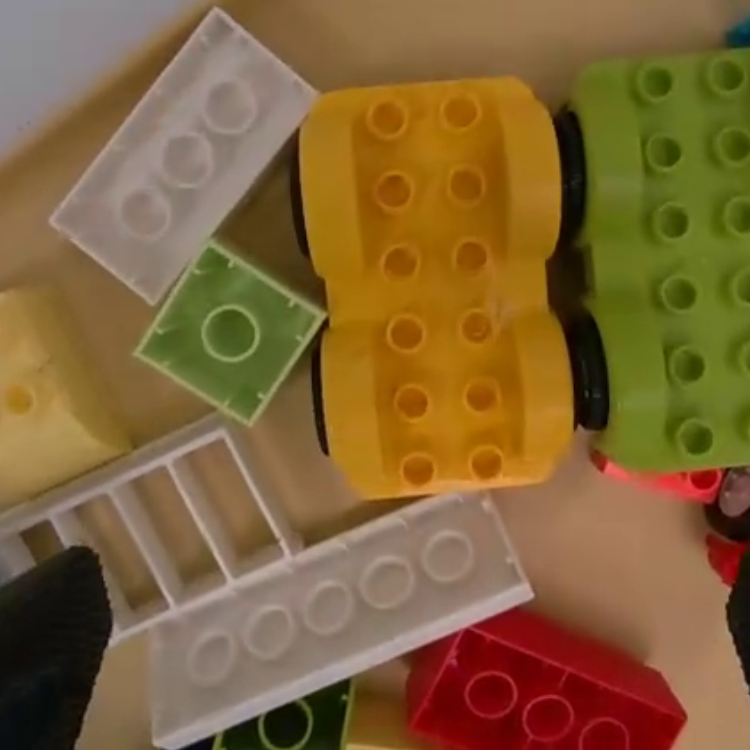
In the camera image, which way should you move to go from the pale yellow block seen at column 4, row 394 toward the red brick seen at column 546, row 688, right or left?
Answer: right
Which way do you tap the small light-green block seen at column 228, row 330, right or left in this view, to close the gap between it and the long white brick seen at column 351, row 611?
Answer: right
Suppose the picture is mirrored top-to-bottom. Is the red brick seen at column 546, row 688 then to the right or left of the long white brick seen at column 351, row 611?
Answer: right
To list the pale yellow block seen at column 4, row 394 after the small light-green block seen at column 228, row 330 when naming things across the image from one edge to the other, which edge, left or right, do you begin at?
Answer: right
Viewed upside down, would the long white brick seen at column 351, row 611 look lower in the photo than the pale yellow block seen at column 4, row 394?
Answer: no
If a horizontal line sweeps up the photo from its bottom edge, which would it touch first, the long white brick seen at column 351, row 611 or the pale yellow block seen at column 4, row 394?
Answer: the long white brick
